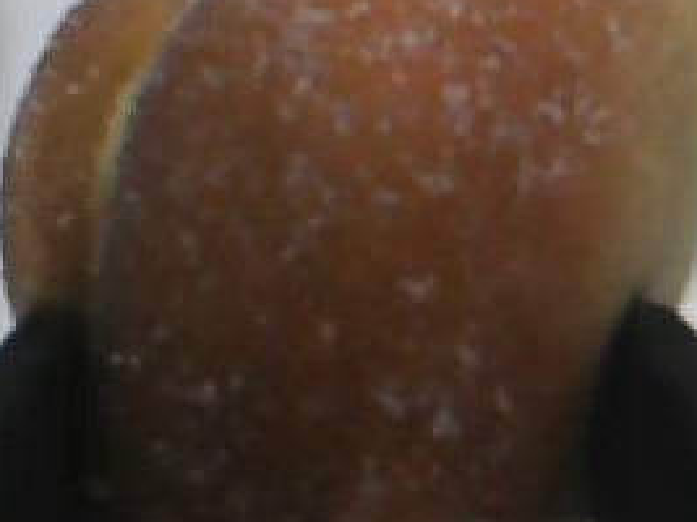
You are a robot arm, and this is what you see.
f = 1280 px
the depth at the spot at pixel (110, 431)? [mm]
It's about 105 mm away.
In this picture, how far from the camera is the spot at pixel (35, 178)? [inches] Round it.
About 5 in from the camera.
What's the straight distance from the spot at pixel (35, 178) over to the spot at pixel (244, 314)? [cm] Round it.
Best guess: 3 cm.
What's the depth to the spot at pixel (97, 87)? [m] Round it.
The depth is 0.12 m.
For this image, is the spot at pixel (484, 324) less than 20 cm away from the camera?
yes
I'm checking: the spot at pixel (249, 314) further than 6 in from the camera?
no
